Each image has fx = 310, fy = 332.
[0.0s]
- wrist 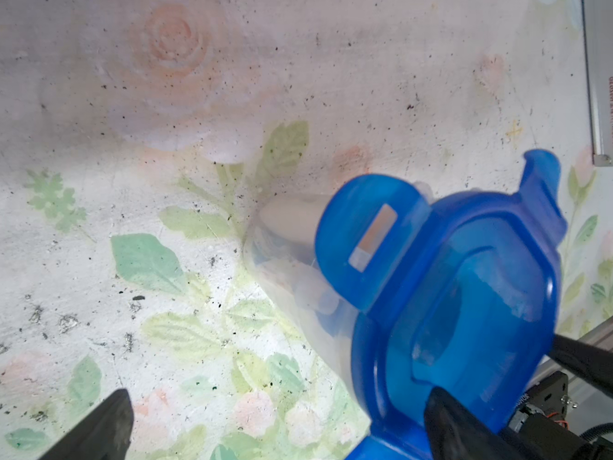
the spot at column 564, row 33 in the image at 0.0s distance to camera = 35.0 cm
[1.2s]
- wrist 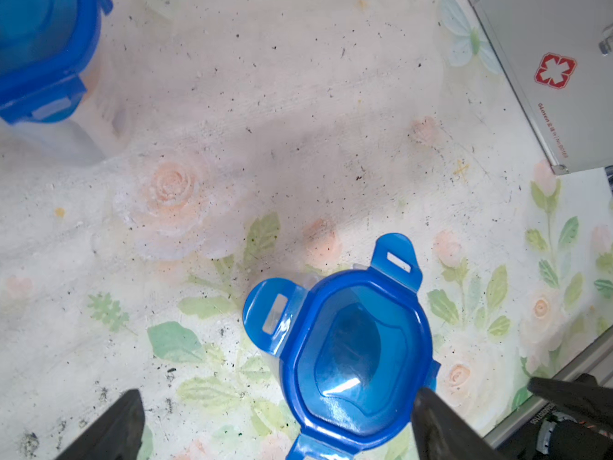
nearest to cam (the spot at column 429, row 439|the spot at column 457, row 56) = the spot at column 429, row 439
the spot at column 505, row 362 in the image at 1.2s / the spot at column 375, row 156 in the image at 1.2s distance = 29.0 cm
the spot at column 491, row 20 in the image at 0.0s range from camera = 29.9 cm
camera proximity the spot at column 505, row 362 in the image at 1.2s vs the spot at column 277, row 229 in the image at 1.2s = the spot at column 277, row 229 in the image at 1.2s
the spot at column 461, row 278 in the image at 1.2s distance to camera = 38.1 cm
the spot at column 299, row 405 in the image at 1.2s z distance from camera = 14.7 cm
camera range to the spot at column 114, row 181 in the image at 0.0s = 17.5 cm
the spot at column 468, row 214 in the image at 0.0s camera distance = 9.5 cm
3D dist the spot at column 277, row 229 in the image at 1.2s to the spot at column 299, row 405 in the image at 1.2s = 17.3 cm
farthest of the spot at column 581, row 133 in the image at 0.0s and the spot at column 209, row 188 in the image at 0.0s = the spot at column 581, row 133 in the image at 0.0s
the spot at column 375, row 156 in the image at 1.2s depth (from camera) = 34.4 cm
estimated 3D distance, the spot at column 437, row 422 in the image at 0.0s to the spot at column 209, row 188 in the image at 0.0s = 16.8 cm
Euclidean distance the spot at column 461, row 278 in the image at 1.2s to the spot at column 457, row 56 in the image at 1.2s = 25.1 cm
